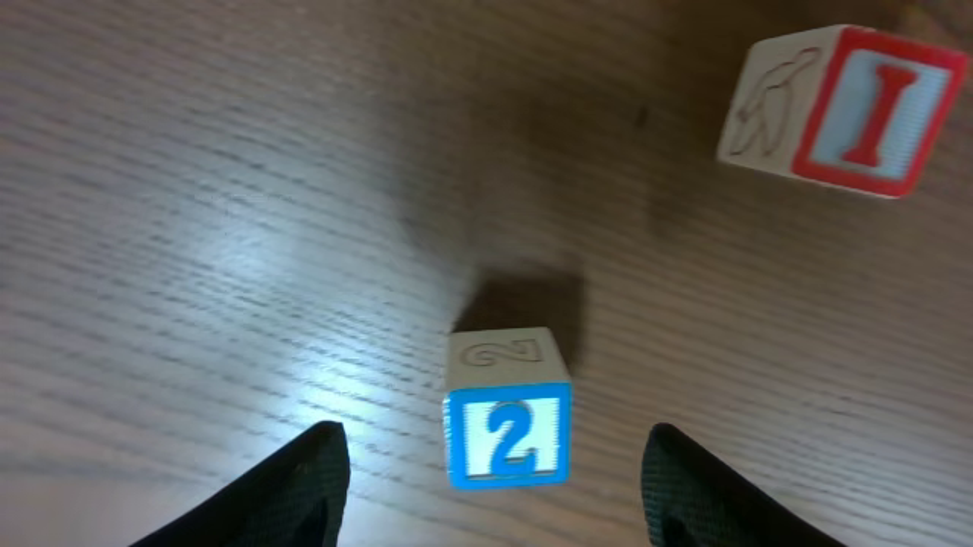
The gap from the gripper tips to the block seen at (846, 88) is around 4 inches.
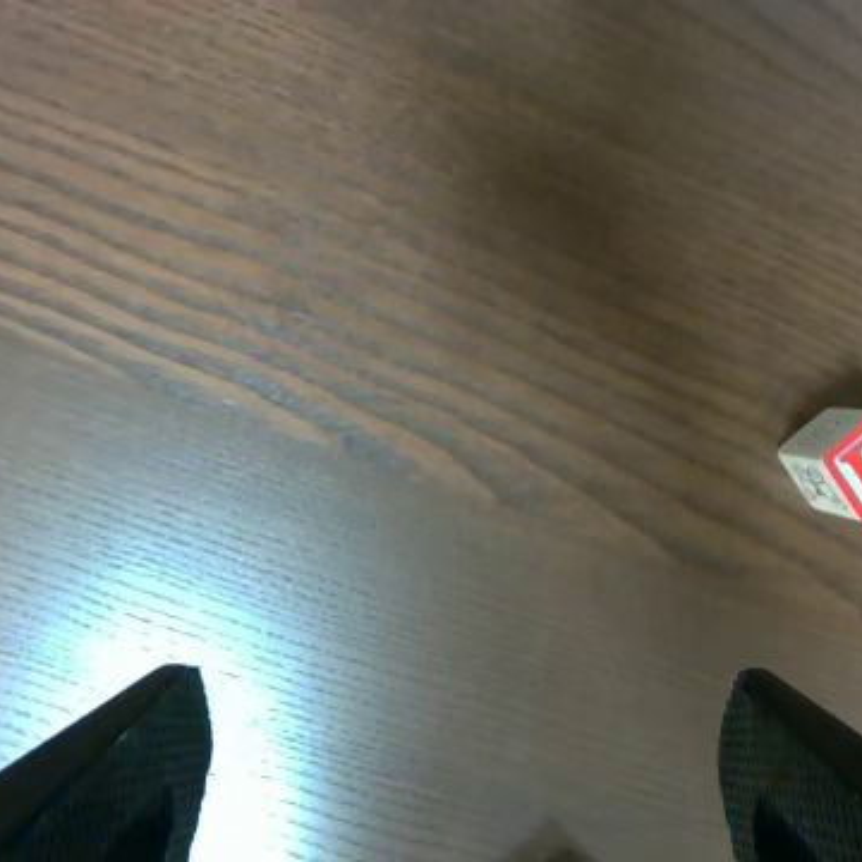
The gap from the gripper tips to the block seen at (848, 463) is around 9 inches.
